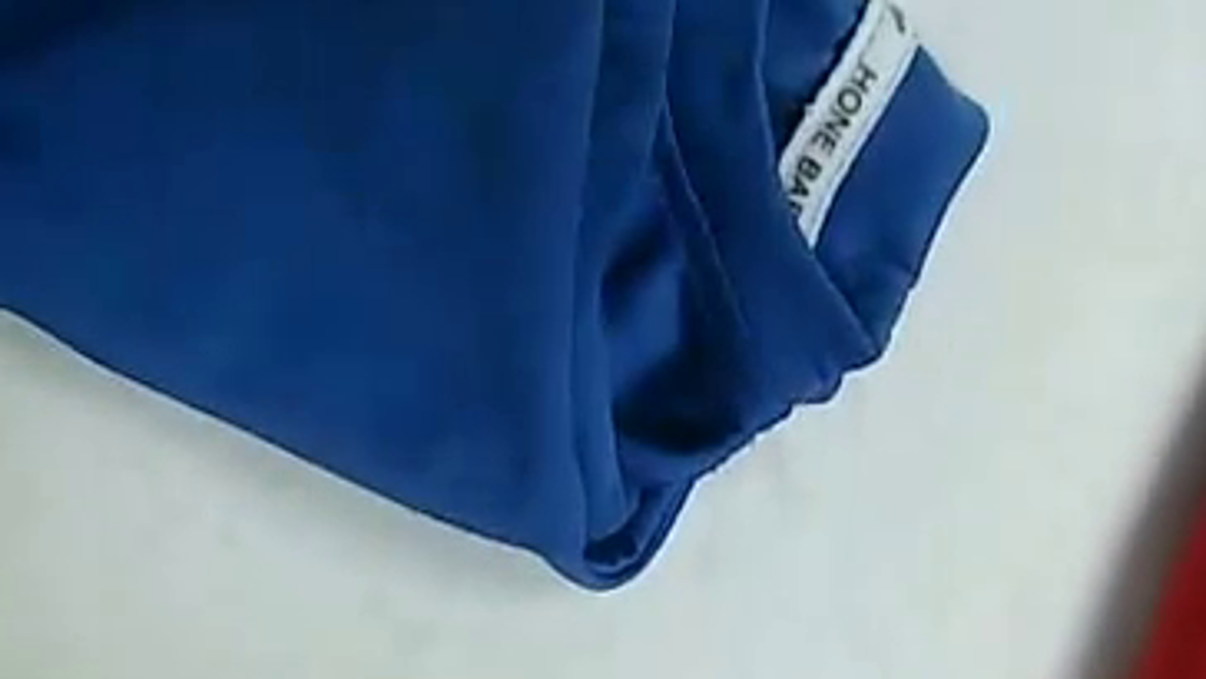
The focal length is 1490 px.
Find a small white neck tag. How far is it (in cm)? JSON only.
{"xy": [843, 117], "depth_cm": 21.9}
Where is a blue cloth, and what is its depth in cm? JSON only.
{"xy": [362, 140], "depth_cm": 20.6}
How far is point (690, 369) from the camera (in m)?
0.221
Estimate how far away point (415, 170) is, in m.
0.206
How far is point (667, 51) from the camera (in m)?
0.211
